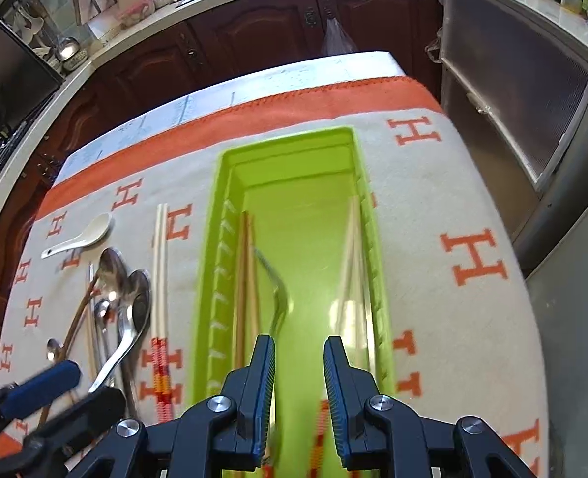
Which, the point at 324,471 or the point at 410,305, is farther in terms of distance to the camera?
the point at 410,305

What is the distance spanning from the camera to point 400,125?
11.45 inches

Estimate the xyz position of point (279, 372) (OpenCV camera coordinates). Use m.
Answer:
(-0.011, 0.091, 0.192)

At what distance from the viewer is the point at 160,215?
0.308 meters

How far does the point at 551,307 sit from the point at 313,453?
635 mm

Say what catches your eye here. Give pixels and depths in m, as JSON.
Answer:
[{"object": "green tray", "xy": [230, 165], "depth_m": 0.265}]

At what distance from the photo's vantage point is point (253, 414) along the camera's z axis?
0.072 metres

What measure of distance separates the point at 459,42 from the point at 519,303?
80.3 centimetres

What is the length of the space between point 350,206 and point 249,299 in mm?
110

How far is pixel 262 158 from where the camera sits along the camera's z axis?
0.862 ft

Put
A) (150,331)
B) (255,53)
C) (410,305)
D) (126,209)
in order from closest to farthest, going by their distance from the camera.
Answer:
(410,305)
(150,331)
(126,209)
(255,53)

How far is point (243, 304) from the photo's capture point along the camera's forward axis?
222 millimetres

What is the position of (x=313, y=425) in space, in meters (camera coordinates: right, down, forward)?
(0.012, 0.120, 0.167)

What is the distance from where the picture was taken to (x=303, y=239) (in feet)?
0.798

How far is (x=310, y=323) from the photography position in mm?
206

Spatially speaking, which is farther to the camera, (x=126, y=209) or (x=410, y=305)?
(x=126, y=209)

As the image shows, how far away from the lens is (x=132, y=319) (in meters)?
0.240

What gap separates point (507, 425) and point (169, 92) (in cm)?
112.8
